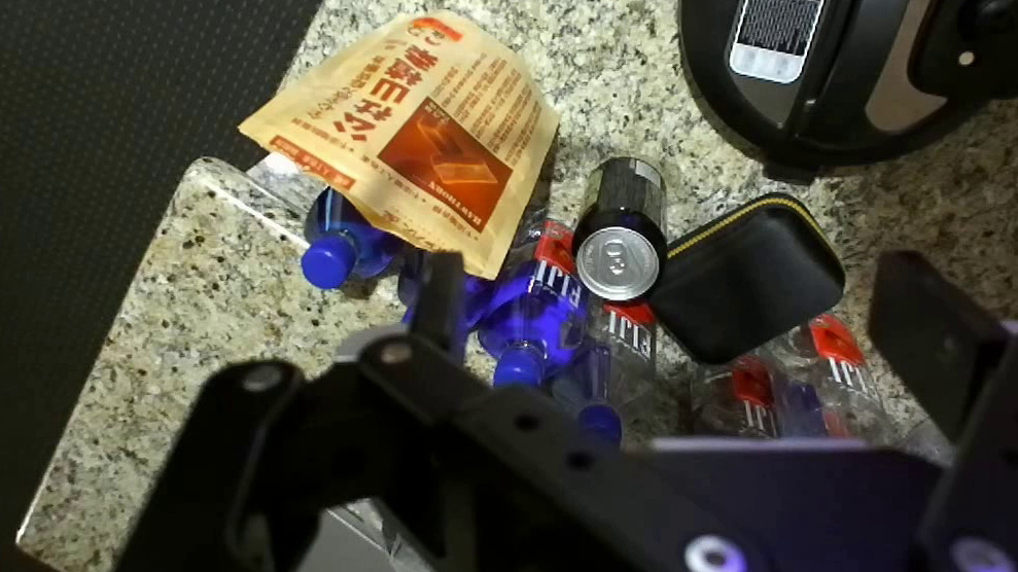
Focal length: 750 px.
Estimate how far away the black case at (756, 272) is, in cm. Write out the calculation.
Actual size ≈ 14.3 cm
Edges: (661, 321), (825, 238)
Size in the image = √((825 - 661)² + (321 - 238)²) = 184 px
Distance = focal length · actual size / size in the image = 750 · 14.3 / 184 = 58.3 cm
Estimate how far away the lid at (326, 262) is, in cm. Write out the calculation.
Actual size ≈ 3.6 cm
Edges: (316, 285), (341, 233)
Size in the image = √((341 - 316)² + (285 - 233)²) = 58 px
Distance = focal length · actual size / size in the image = 750 · 3.6 / 58 = 46.6 cm
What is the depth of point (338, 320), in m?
0.58
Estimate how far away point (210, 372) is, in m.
0.62
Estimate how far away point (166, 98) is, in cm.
153.4
